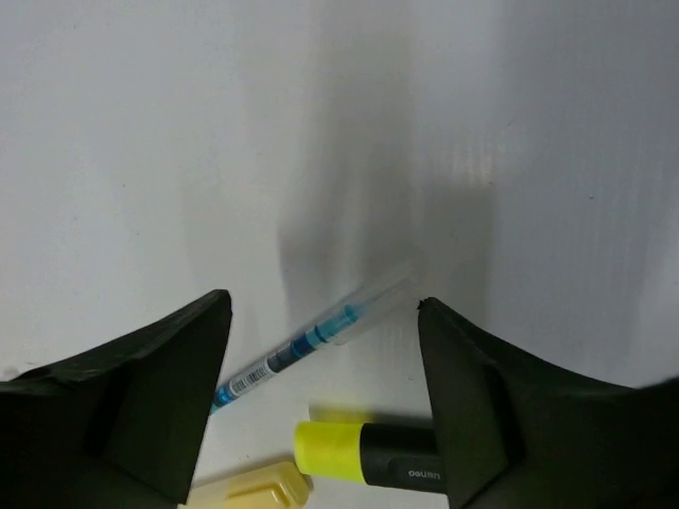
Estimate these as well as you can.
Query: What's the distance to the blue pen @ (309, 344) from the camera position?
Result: 7.3 in
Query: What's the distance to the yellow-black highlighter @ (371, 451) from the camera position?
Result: 6.7 in
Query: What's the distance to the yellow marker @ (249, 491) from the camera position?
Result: 8.1 in
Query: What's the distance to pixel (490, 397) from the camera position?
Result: 3.1 in
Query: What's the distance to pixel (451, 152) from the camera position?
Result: 5.6 in
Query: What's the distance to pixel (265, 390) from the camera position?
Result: 8.0 in
